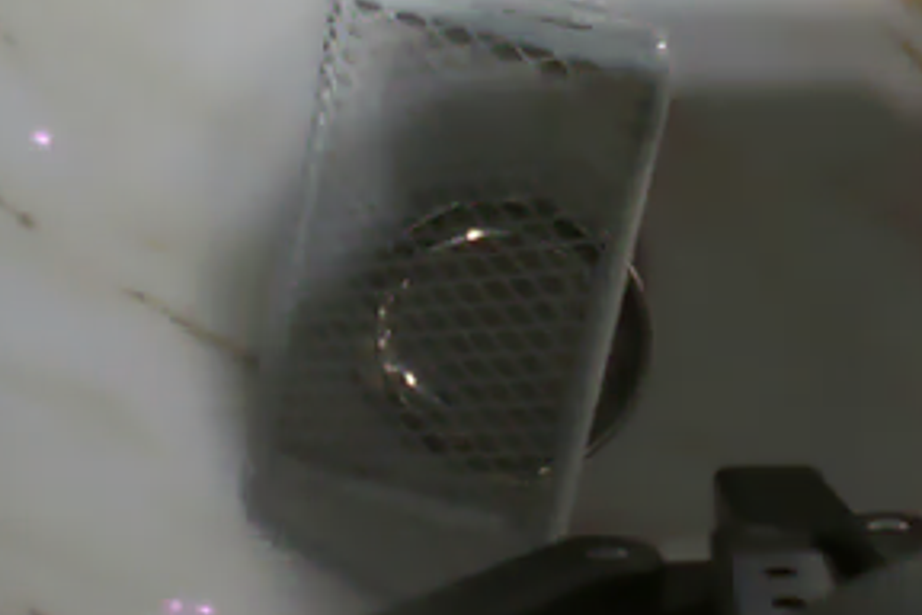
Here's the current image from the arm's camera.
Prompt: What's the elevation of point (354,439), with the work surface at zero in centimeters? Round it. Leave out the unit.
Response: 0

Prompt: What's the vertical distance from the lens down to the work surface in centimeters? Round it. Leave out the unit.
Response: 29

